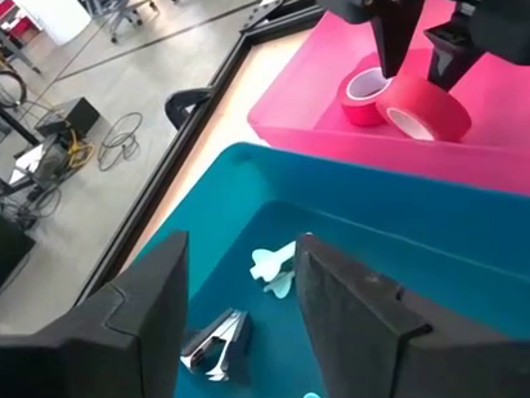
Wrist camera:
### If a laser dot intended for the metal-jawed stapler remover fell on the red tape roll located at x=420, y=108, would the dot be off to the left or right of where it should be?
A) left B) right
B

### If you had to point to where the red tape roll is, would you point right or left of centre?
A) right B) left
A

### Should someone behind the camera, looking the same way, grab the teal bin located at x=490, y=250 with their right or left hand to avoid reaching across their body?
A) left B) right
B

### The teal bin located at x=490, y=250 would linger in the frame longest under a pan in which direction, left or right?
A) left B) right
B

